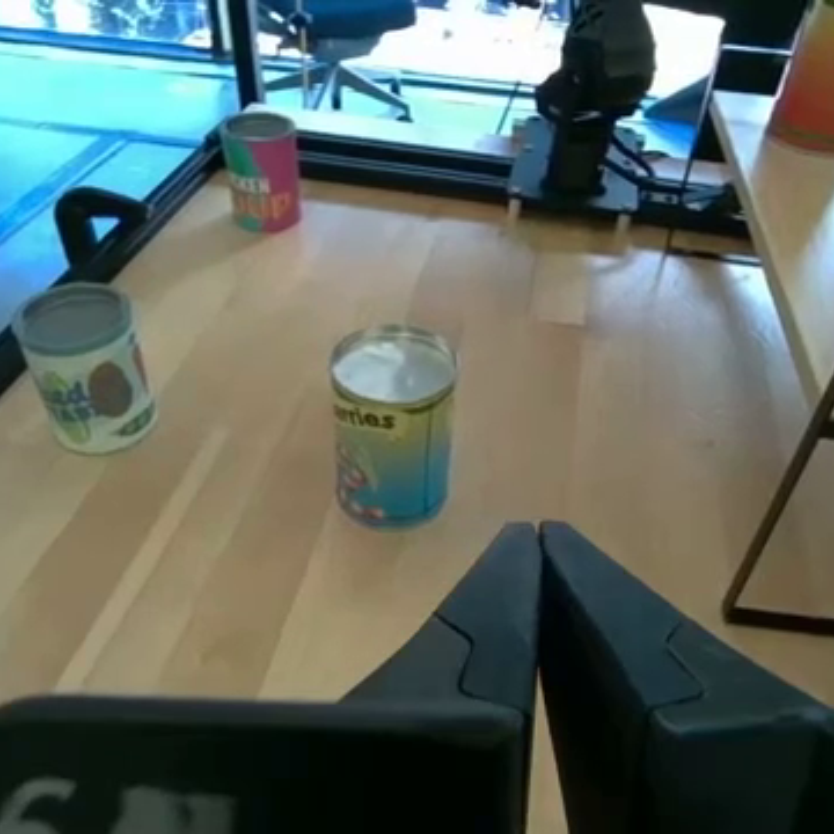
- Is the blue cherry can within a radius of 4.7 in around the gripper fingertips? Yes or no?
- no
